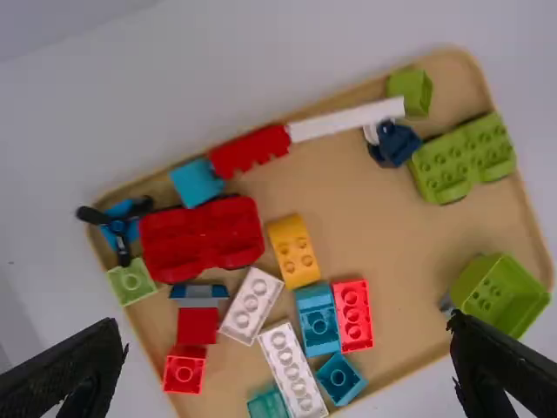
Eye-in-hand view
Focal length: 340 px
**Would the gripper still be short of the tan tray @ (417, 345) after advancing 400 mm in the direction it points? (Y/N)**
N

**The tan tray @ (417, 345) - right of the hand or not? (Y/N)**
Y

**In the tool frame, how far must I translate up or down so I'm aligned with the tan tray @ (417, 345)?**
down: 189 mm

